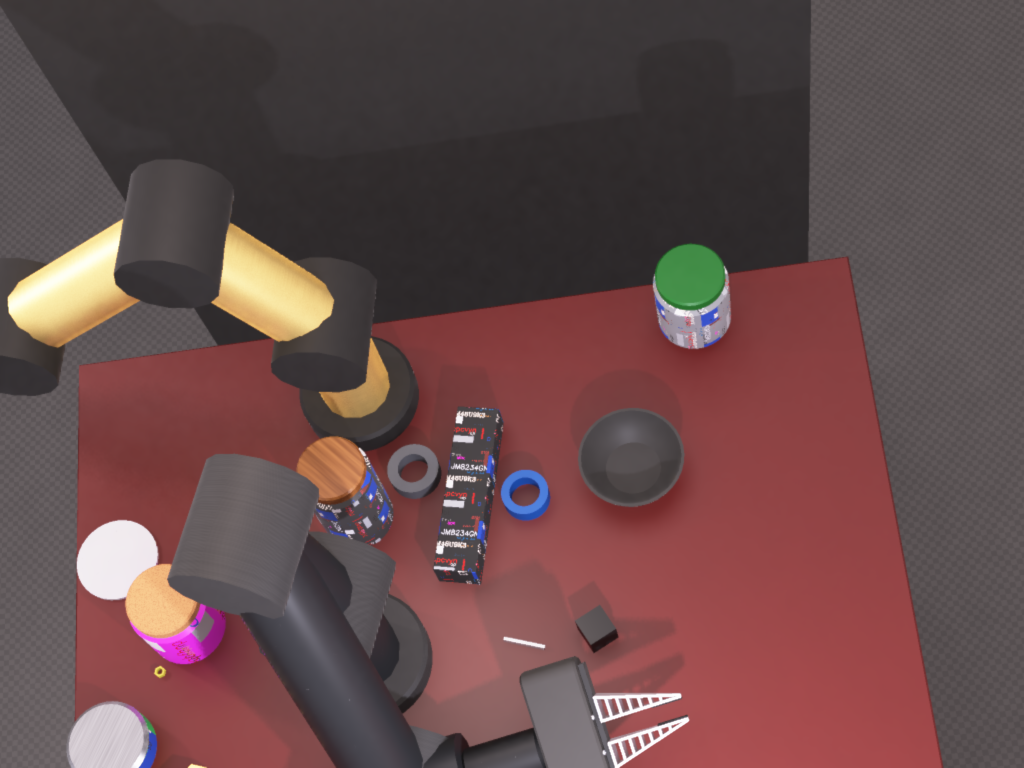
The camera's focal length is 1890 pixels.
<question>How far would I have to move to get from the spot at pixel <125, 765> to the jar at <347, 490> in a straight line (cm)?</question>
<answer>35</answer>
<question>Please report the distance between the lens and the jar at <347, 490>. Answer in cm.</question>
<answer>184</answer>
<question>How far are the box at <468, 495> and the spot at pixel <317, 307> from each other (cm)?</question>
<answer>26</answer>
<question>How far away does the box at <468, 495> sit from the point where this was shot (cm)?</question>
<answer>194</answer>
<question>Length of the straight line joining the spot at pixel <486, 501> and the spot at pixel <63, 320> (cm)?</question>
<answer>46</answer>
